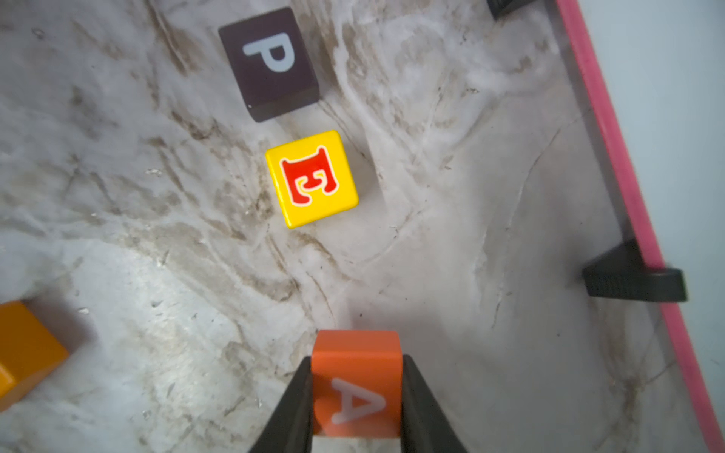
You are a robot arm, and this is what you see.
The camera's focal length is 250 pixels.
By how much should the gripper move forward to bring its tips level with the block located at (263, 43) (centimetres)?
Answer: Around 5.3 centimetres forward.
Sideways move to line up with the block located at (263, 43), please. (Unit: centimetres)
Answer: 3.7 centimetres left, approximately.
Self-check: in my camera frame, up or down to aim at the block located at (263, 43)?
Answer: Move the hand up.
